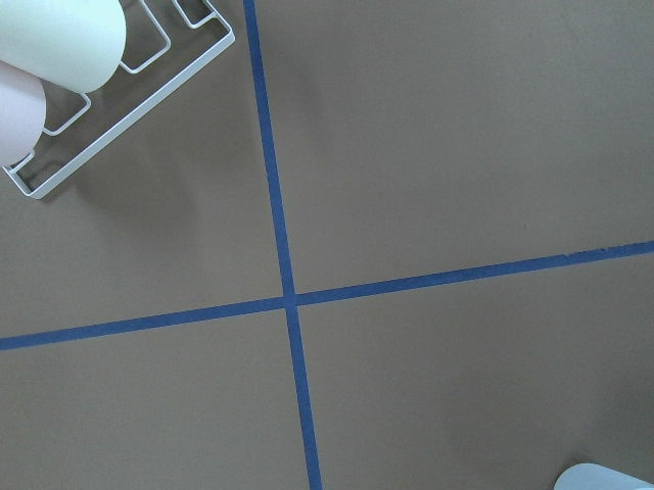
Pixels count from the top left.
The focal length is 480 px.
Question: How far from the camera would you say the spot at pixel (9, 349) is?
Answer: about 40.0 cm

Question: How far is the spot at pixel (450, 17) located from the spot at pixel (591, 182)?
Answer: about 19.0 cm

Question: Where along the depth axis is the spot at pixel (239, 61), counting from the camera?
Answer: about 42.2 cm

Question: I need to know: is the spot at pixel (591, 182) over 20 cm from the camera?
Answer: yes

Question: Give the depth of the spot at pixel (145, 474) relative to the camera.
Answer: about 38.7 cm

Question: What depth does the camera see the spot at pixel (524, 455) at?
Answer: about 38.2 cm

